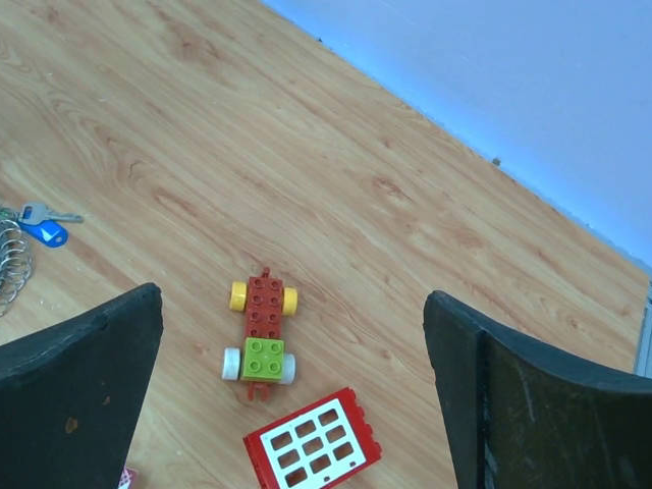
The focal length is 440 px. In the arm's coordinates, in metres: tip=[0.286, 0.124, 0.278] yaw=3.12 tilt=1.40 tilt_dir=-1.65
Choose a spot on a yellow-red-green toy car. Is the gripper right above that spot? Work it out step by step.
Yellow-red-green toy car: pixel (264, 336)
Spot straight below the gripper: (218, 412)
Offset right in the image ≈ 0.031 m
Offset up in the image ≈ 0.061 m
Image right, in the arm's axes = (cos(yaw), sin(yaw)) = (cos(3.12), sin(3.12)) = (-1.000, 0.022)
Image up, in the arm's axes = (-sin(yaw), cos(yaw)) = (-0.022, -1.000)
Move = offset right · image right + offset up · image up = 0.031 · (-1.000, 0.022) + 0.061 · (-0.022, -1.000) = (-0.032, -0.060) m
Target = tip + move = (0.286, 0.124) + (-0.032, -0.060) = (0.254, 0.064) m
Length of the move = √((-0.032)² + (-0.060)²) = 0.068 m
Lined up (within 0.02 m)? 0.068 ≥ 0.02, so no
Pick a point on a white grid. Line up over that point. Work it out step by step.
White grid: pixel (312, 440)
Spot straight below the gripper: (218, 412)
Offset right in the image ≈ 0.074 m
Offset up in the image ≈ -0.023 m
Image right, in the arm's axes = (cos(yaw), sin(yaw)) = (cos(3.12), sin(3.12)) = (-1.000, 0.022)
Image up, in the arm's axes = (-sin(yaw), cos(yaw)) = (-0.022, -1.000)
Move = offset right · image right + offset up · image up = 0.074 · (-1.000, 0.022) + (-0.023) · (-0.022, -1.000) = (-0.073, 0.025) m
Target = tip + move = (0.286, 0.124) + (-0.073, 0.025) = (0.213, 0.149) m
Length of the move = √((-0.073)² + 0.025²) = 0.077 m
Lined up before the move (within 0.02 m)? 0.077 ≥ 0.02, so no
